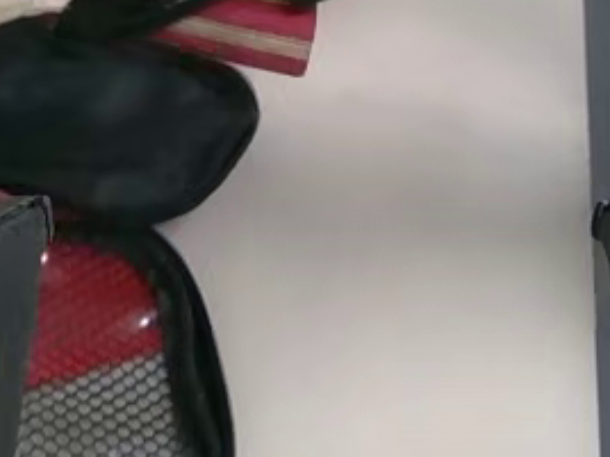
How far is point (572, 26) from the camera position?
44.5 cm

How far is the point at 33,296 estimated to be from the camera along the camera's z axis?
0.099 meters

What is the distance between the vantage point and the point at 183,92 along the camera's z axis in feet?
1.056

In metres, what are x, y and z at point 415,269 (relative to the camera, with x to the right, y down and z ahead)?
(0.038, 0.014, 0.320)

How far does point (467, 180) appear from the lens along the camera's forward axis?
0.355 meters

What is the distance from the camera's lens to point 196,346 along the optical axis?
0.254 meters

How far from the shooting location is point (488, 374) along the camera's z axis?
0.293 metres

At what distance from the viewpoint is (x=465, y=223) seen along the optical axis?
0.339 meters

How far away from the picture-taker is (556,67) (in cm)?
41.8

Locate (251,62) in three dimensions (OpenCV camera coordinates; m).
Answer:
(-0.018, -0.058, 0.308)

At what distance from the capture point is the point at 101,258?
274mm

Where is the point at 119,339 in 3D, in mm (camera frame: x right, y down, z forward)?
(-52, 31, 252)
